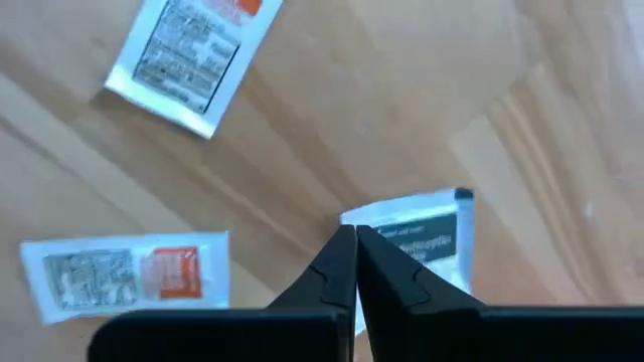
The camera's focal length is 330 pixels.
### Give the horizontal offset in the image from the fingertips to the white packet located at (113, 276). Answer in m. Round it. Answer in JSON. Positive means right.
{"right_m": -0.09}

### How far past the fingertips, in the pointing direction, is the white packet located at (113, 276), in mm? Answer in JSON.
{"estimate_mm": 5}

